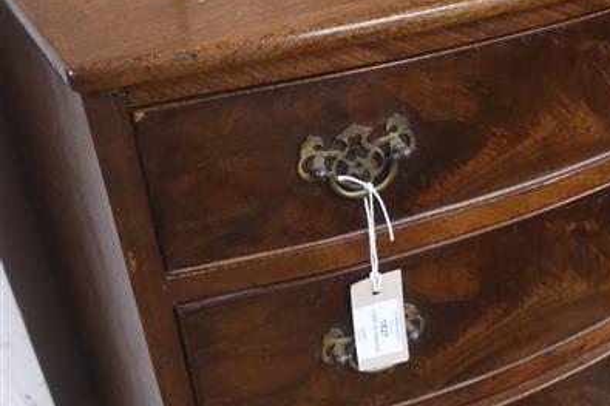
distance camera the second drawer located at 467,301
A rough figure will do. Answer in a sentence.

The estimated depth of the second drawer located at 467,301 from the camera is 115 centimeters.

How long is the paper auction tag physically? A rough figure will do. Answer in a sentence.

The longest measurement of the paper auction tag is around 7 centimeters.

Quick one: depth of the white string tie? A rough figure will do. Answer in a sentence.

In camera coordinates, the white string tie has a depth of 105 centimeters.

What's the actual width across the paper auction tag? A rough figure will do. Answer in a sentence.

The paper auction tag has a width of 4 centimeters.

